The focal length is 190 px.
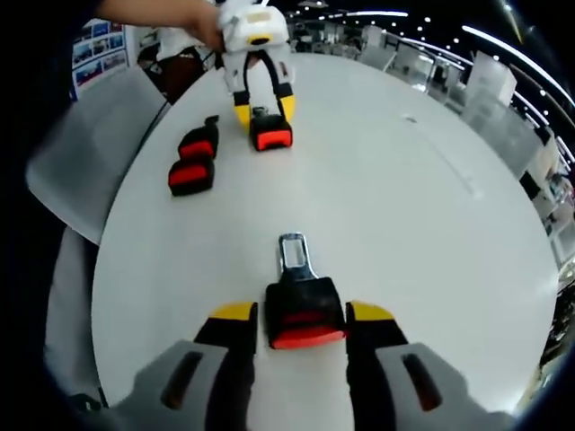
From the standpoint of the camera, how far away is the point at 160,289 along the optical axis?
0.129m

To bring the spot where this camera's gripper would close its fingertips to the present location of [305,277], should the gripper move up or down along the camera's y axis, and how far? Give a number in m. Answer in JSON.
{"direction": "up", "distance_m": 0.021}

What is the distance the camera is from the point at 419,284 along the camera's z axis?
0.468 ft

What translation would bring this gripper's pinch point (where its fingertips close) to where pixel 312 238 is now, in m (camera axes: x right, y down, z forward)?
(0.012, -0.045, 0.041)

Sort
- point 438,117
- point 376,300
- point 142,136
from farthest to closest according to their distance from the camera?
point 438,117
point 142,136
point 376,300

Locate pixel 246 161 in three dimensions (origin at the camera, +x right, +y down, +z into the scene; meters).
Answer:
(-0.059, -0.073, 0.224)

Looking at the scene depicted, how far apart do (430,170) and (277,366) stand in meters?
0.332

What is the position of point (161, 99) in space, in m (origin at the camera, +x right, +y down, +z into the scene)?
(-0.359, -0.327, 0.342)

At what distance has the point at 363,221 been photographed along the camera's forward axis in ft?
0.590

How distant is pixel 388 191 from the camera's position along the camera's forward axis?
20.7 centimetres

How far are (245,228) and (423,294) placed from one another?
0.178m

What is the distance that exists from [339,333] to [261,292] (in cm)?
6.7

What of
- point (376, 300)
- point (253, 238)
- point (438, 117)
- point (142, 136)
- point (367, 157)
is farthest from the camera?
point (438, 117)

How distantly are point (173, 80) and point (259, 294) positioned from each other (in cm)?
143.5

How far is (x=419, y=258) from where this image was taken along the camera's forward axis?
15.8 cm

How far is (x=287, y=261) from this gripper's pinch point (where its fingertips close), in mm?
39

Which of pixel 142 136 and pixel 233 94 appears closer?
pixel 233 94

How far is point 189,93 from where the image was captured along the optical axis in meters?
0.429

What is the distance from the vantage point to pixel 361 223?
0.179 m

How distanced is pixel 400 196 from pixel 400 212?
2.7 cm

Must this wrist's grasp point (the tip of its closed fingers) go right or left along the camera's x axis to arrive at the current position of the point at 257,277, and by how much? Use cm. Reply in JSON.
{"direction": "left", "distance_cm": 3.3}

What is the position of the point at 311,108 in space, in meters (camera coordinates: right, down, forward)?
(0.035, -0.223, 0.333)

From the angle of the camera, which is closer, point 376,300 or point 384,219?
point 376,300

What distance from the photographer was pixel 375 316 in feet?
0.266

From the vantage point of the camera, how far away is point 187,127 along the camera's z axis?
28.7 centimetres

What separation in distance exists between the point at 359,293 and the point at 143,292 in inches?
7.56

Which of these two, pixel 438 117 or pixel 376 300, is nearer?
pixel 376 300
